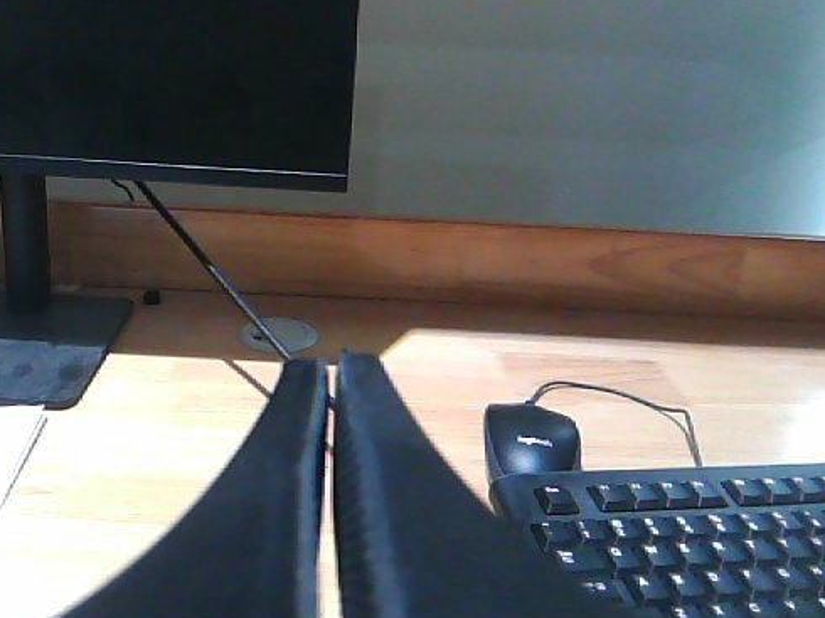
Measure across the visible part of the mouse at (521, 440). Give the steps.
Actual size ≈ 6.2 cm
Endpoints: (485, 443), (579, 437)
Size in the image = √((579 − 485)² + (443 − 437)²) = 94 px
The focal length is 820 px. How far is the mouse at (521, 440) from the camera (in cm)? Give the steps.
Distance from the camera = focal length × actual size ÷ size in the image = 820 × 6.2 ÷ 94 = 54.1 cm
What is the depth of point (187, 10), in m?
0.564
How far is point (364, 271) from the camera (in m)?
0.801
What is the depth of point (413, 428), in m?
0.092
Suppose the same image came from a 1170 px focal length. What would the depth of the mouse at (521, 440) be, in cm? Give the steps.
Distance from the camera = focal length × actual size ÷ size in the image = 1170 × 6.2 ÷ 94 = 77.2 cm
